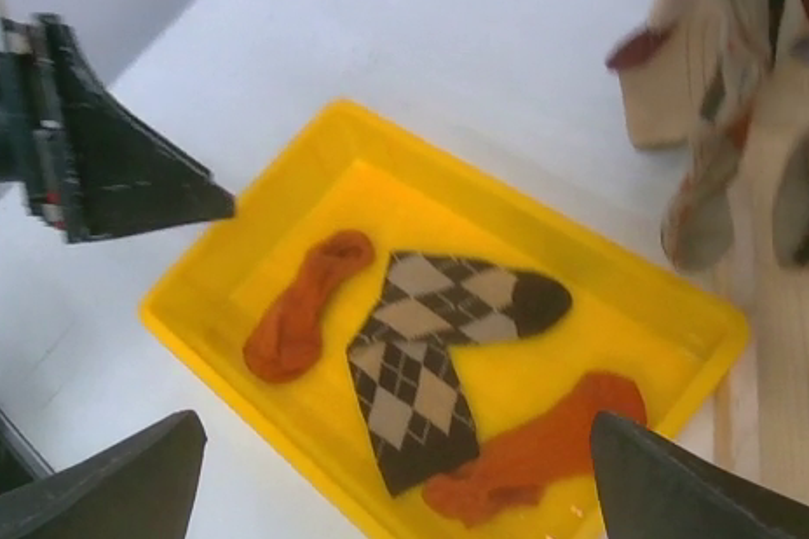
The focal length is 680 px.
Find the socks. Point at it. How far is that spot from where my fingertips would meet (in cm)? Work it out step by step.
Where the fingertips would meet: pixel (391, 436), depth ~ 14.9 cm
Socks: pixel (422, 374), depth ~ 50.2 cm
Forward = object depth - fingertip depth = 50.2 - 14.9 = 35.3 cm
Right of the fingertips ~ 1.9 cm
Down from the fingertips ~ -0.4 cm
Distance = sqrt(forward**2 + right**2 + down**2) = sqrt(35.3**2 + 1.9**2 + (-0.4)**2) = 35.4 cm
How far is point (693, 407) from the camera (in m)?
0.391
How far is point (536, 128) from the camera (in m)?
0.578
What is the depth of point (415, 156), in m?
0.534
